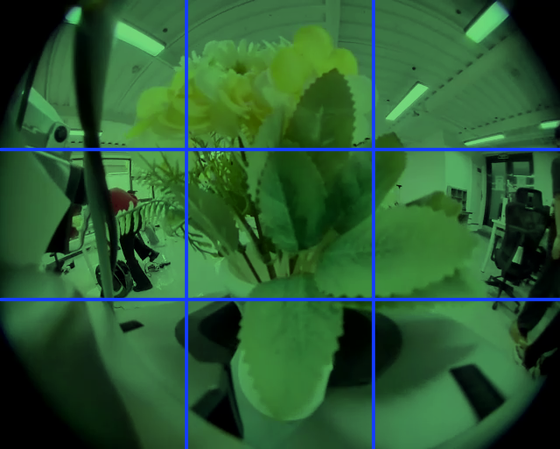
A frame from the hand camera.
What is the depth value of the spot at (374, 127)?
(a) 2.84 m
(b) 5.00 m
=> (a) 2.84 m
